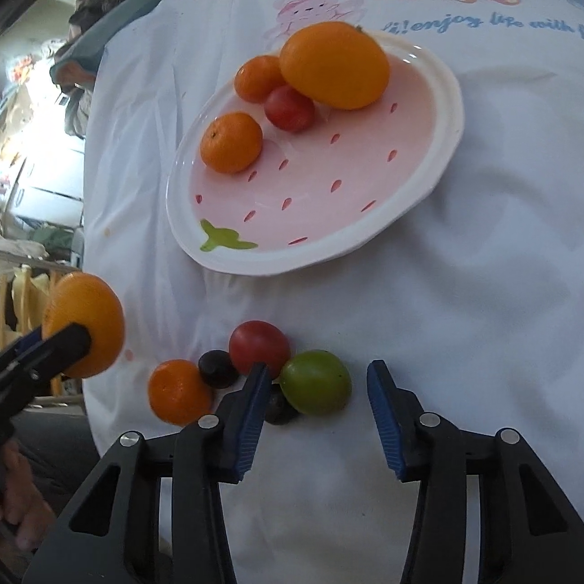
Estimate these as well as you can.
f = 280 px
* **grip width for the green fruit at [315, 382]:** 3cm
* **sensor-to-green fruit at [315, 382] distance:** 11cm
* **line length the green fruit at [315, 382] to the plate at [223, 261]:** 8cm
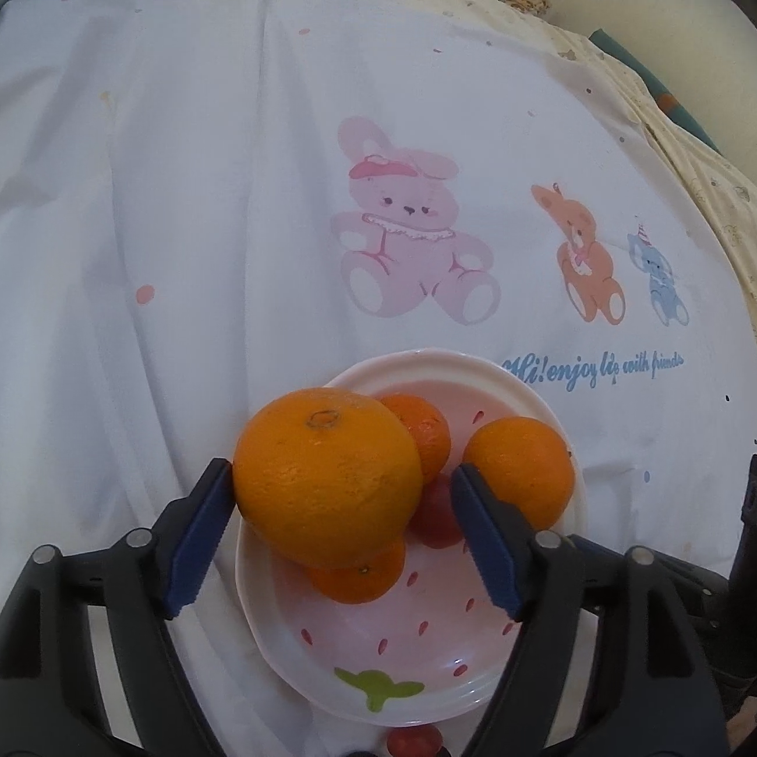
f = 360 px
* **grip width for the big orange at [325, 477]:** 6cm
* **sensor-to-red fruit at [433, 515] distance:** 15cm
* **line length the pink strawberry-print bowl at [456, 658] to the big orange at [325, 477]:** 15cm
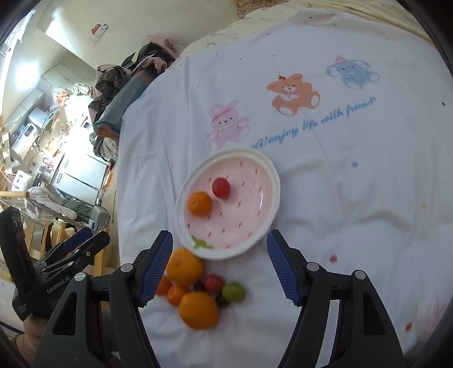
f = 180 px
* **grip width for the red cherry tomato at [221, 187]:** 3cm
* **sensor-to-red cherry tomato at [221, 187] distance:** 29cm
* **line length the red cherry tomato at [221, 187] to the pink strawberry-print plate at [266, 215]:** 9cm
